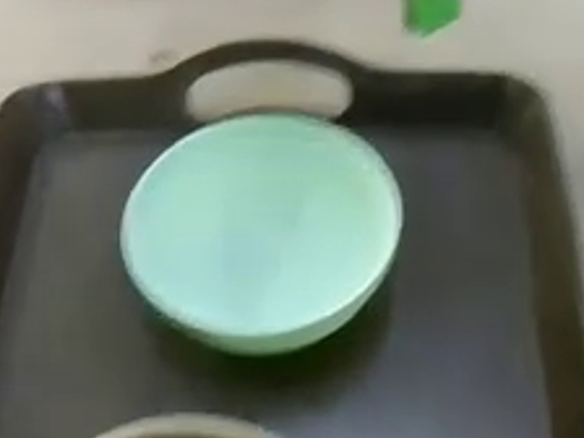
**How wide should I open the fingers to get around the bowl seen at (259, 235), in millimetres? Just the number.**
114

